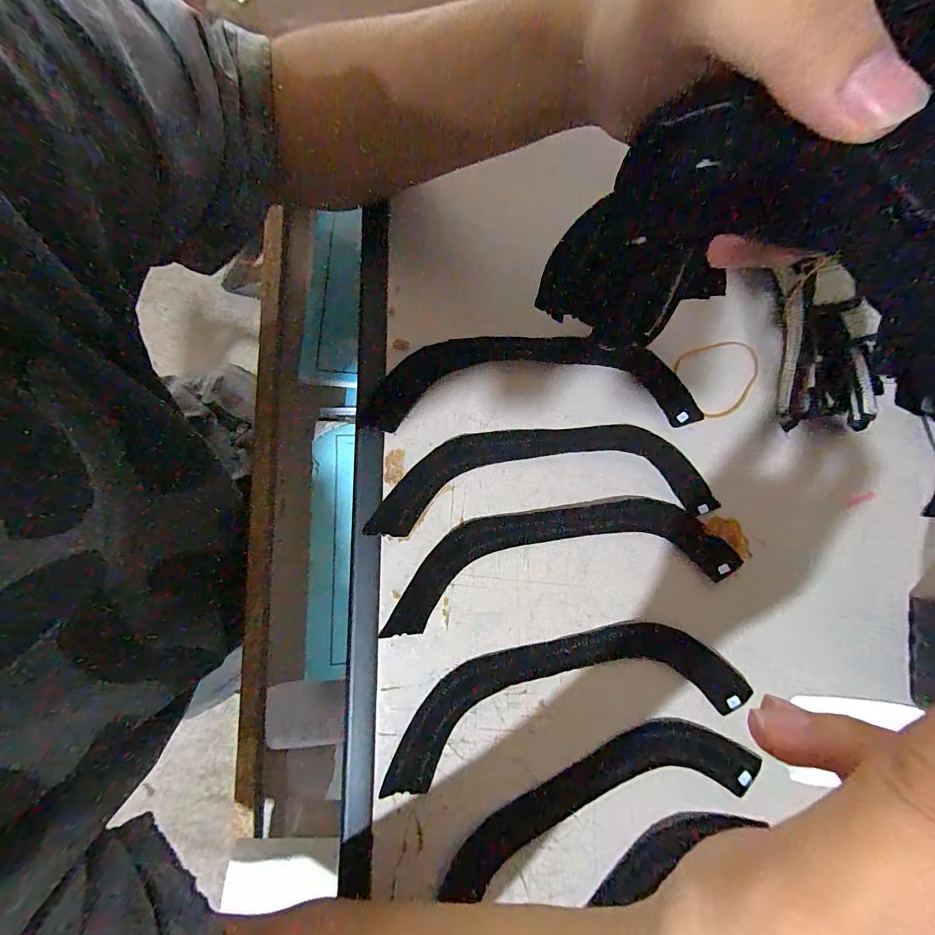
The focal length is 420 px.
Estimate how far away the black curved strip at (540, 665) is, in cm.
25.5
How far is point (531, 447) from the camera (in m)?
0.264
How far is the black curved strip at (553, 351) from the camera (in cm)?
27.8
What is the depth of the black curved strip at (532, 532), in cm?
26.2
